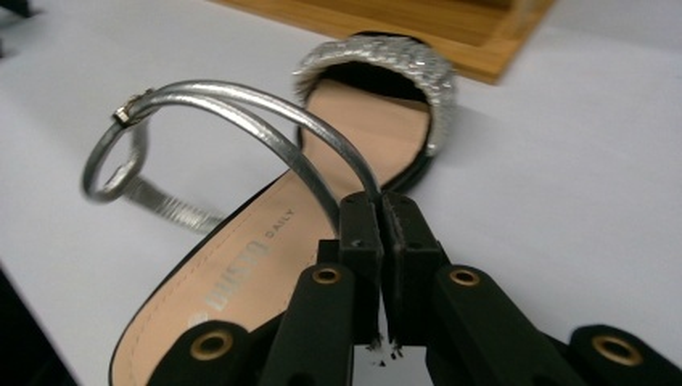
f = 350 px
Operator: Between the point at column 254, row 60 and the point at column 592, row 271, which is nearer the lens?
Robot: the point at column 592, row 271
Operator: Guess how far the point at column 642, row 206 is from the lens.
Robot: 6 inches
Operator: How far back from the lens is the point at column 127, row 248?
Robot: 8 inches
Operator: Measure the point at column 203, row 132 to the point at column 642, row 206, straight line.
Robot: 10 inches
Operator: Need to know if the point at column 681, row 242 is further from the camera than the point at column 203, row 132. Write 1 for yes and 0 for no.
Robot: 0
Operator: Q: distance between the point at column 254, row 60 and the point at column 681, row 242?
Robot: 11 inches
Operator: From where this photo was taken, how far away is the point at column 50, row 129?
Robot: 11 inches
